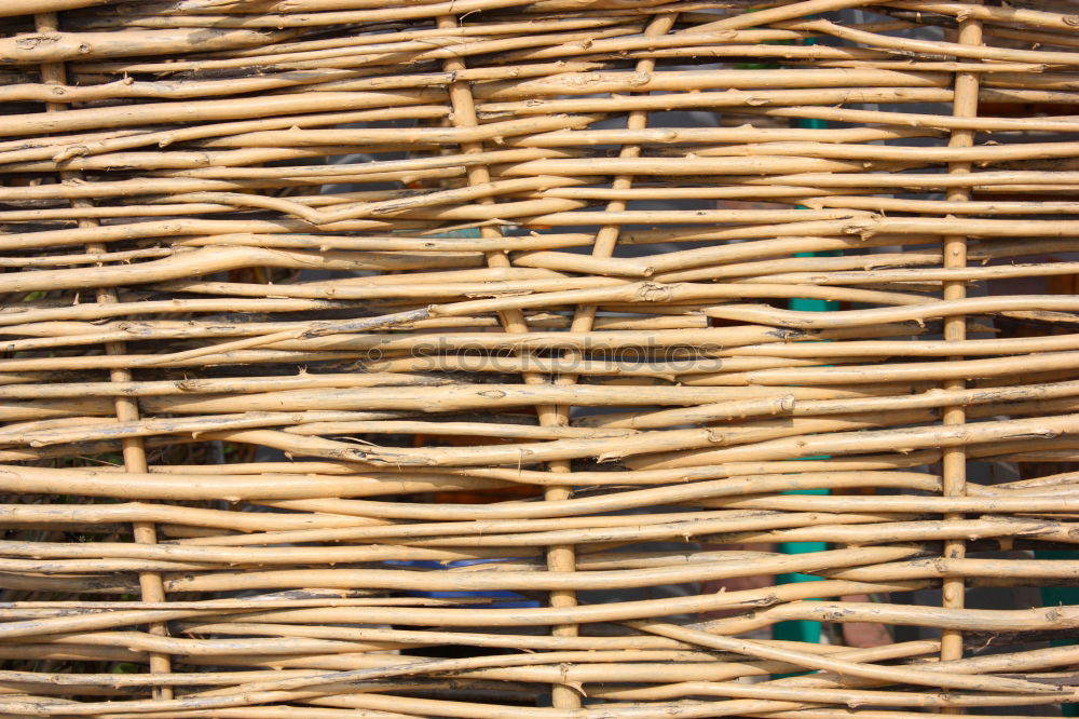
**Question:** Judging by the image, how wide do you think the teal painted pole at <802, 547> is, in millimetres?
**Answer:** 40 millimetres

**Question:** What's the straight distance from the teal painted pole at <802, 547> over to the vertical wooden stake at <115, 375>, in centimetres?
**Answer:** 88.6 centimetres

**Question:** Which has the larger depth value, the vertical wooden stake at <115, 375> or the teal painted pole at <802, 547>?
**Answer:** the teal painted pole

